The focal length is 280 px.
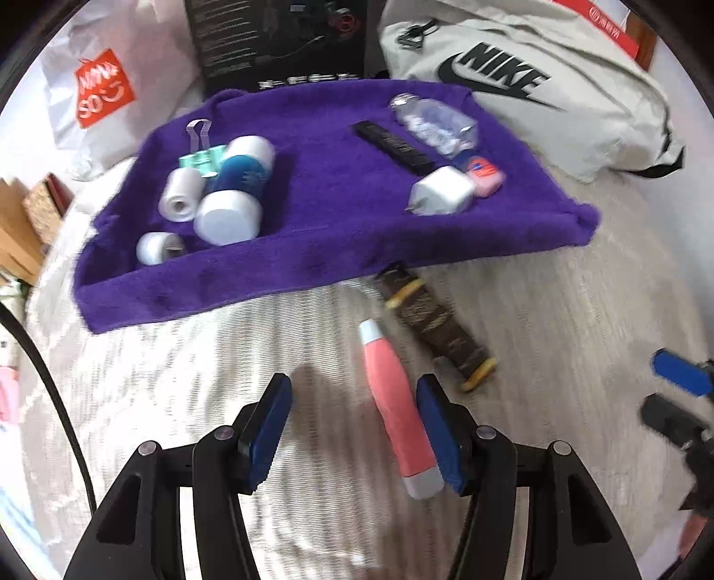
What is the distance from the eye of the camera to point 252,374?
0.423 ft

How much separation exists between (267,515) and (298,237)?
0.13 meters

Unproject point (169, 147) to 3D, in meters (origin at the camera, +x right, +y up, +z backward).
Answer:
(-0.181, 0.159, -0.189)

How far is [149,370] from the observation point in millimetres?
127

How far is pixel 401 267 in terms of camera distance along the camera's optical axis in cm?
14.3

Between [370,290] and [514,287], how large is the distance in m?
0.09

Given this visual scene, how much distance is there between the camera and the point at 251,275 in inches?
4.94

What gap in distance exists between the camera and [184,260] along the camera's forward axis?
0.11m

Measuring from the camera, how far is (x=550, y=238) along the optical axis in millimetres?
138

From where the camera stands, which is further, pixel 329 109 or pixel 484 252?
pixel 329 109

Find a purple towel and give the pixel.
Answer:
(313,232)

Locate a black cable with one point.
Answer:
[58,402]

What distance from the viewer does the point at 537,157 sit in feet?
0.72

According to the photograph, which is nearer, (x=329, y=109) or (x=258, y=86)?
(x=329, y=109)

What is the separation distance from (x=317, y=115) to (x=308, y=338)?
219 millimetres

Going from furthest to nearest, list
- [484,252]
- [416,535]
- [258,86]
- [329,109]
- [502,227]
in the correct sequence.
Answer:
[258,86] > [329,109] > [484,252] > [502,227] > [416,535]

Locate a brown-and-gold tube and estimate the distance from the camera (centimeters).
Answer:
[435, 328], 12.9 centimeters

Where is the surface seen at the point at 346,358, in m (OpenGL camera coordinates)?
(-0.003, -0.024, -0.133)

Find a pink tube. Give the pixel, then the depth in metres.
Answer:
(395, 406), 0.112 metres

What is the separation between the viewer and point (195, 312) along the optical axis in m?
0.14

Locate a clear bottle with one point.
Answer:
(433, 123)

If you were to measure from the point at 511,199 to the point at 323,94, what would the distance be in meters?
0.20

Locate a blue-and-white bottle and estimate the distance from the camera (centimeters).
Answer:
(237, 192), 13.0 centimeters
